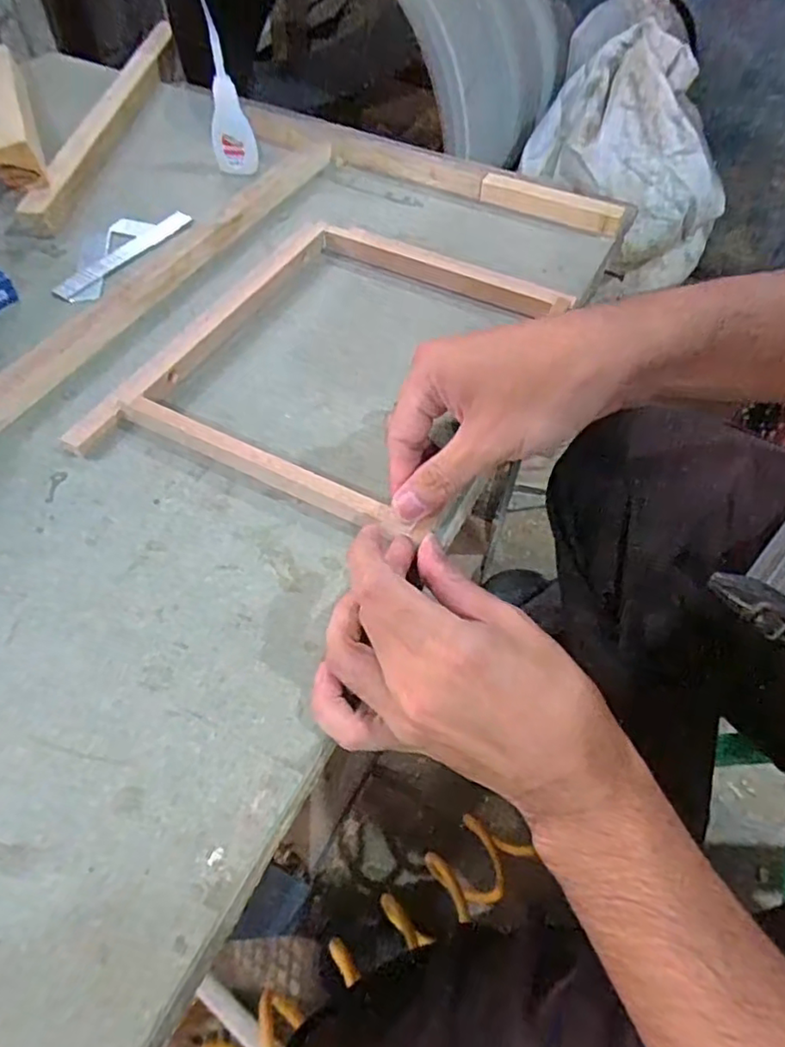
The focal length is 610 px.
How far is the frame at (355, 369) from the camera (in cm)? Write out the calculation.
Edges: (62, 440), (571, 301)
True size ~ 31.6 cm
Apparent size = sqrt((571 - 62)**2 + (440 - 301)**2) = 528 px
Distance = focal length * true size / apparent size = 610 * 31.6 / 528 = 36.5 cm
